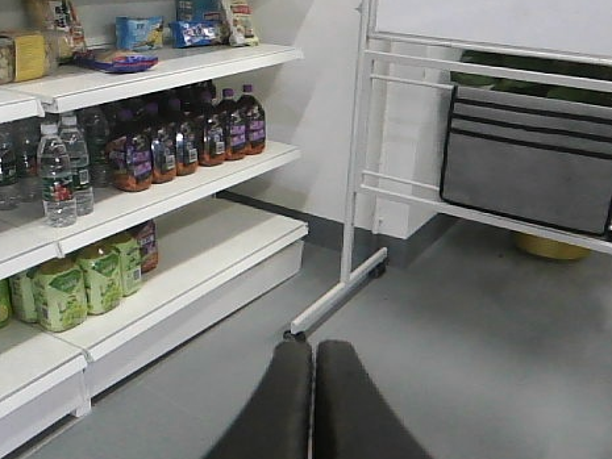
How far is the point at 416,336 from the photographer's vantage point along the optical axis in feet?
6.06

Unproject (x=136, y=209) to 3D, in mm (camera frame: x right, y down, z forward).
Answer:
(-394, -45, 1518)

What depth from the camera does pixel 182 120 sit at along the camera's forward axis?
1.70 m

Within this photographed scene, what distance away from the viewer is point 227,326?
1847 mm

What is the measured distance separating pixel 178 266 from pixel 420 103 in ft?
2.84

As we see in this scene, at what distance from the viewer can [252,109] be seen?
186.6 centimetres

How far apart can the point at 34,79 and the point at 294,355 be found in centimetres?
143.2

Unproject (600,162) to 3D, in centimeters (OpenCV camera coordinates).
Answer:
(64.5, -14.7, 142.9)

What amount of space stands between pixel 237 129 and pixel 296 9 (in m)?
0.51

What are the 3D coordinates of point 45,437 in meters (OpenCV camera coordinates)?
(-0.561, 0.449, 1.425)

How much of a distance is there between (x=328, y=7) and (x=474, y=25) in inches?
26.14

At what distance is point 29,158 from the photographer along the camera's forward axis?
5.018 feet

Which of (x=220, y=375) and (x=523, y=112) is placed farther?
(x=220, y=375)

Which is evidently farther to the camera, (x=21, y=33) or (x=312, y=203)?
(x=312, y=203)

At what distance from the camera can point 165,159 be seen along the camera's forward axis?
1662mm

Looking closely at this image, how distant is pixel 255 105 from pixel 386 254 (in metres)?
0.66

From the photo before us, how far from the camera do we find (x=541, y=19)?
1403 mm

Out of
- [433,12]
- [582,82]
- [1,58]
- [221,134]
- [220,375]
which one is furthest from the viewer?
[221,134]

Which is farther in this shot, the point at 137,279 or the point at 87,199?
the point at 137,279

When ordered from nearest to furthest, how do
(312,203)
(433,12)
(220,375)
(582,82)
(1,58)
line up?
(1,58)
(582,82)
(433,12)
(220,375)
(312,203)

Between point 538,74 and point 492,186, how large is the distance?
281 mm

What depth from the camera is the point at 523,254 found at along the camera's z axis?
238.7 centimetres

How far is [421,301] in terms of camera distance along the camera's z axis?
202.9 cm
